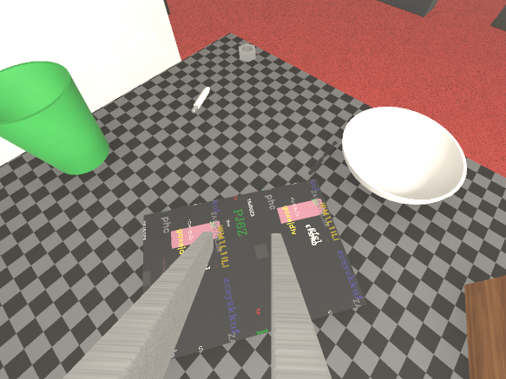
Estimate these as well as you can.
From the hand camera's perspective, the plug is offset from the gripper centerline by 10.0 cm up.
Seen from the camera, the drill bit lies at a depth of 30.0 cm.
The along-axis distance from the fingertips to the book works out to 6.5 cm.
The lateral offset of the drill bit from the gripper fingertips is 7.7 cm to the right.
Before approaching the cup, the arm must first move 17.9 cm to the left and 6.6 cm up.
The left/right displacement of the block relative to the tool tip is 18.3 cm to the right.
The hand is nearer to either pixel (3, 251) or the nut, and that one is pixel (3, 251).
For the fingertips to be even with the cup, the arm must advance 7.9 cm.
